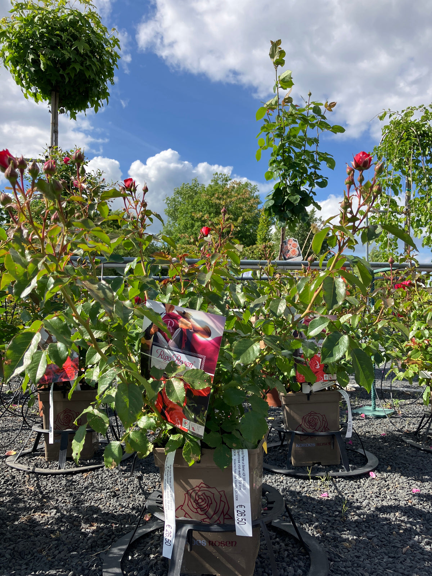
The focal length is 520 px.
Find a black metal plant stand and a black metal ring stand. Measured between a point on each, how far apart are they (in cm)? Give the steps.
Black metal plant stand: pixel (307, 475), depth: about 149.3 cm
Black metal ring stand: pixel (62, 455), depth: about 152.4 cm
Difference in the image plane: about 72.1 cm
Depth difference = 152.4 - 149.3 = 3.1 cm
Straight-line distance = sqrt(difference in the image plane^2 + depth difference^2) = sqrt(72.1^2 + 3.1^2) = 72.2 cm
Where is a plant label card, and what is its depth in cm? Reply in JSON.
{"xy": [189, 355], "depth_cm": 87.8}
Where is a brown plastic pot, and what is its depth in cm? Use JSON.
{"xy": [313, 422], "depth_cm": 156.8}
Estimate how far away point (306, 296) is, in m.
0.892
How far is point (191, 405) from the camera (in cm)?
88.5
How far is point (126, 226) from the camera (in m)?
0.980
